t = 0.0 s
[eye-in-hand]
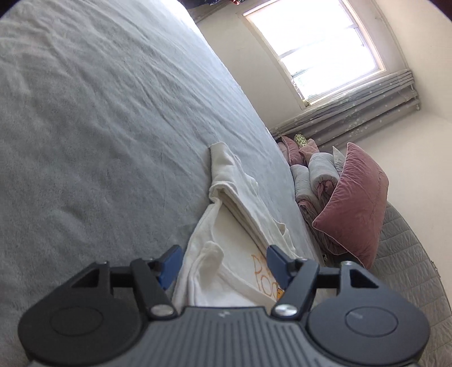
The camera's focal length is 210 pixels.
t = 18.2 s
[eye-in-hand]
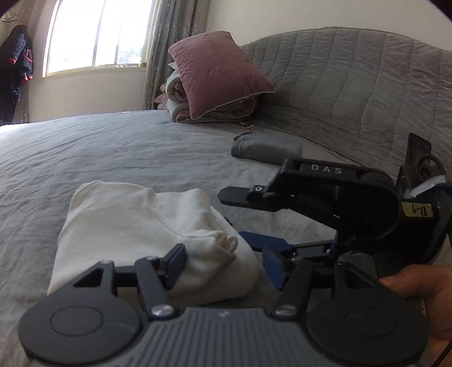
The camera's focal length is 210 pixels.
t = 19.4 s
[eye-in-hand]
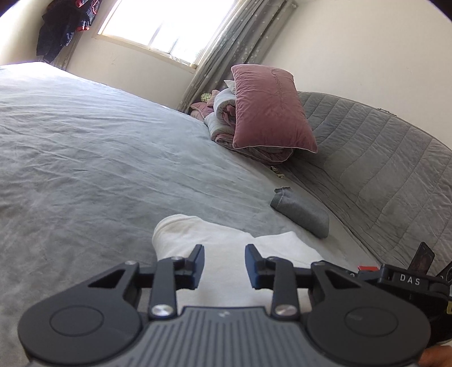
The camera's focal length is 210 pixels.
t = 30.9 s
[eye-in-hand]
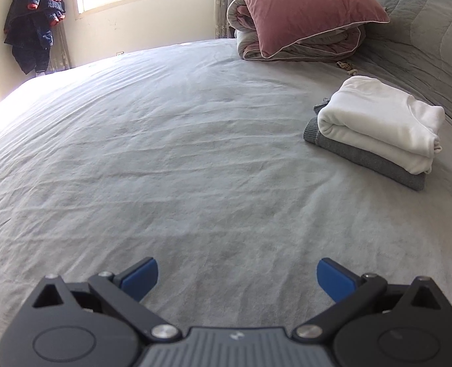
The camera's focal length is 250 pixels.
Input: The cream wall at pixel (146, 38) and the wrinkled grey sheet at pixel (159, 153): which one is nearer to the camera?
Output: the wrinkled grey sheet
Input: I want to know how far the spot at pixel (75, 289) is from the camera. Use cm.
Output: about 8 centimeters
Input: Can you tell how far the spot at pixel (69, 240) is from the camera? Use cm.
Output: about 24 centimeters
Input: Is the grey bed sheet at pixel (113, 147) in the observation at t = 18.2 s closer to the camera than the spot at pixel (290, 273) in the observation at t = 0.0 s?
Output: no
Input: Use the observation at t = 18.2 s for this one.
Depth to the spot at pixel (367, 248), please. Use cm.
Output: about 15 centimeters
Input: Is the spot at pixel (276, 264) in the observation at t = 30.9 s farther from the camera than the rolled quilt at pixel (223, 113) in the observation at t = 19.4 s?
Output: no
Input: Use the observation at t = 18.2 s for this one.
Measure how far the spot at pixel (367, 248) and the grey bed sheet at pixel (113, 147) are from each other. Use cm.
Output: about 66 centimeters
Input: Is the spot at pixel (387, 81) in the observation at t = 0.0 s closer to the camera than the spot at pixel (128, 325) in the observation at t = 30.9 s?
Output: no
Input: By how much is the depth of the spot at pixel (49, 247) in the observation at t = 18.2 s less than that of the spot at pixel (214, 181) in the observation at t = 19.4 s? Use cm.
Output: 37 centimeters
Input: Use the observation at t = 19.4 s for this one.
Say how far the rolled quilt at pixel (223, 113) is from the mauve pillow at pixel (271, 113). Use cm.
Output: about 29 centimeters
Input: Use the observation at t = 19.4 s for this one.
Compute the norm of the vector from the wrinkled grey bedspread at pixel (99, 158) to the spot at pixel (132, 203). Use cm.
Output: about 15 centimeters
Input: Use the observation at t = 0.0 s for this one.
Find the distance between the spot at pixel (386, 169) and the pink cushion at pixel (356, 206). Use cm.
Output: about 131 centimeters
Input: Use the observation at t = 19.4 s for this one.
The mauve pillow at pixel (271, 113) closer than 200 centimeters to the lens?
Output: yes
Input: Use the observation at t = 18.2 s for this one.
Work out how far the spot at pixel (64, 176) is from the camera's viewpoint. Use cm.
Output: about 36 centimeters
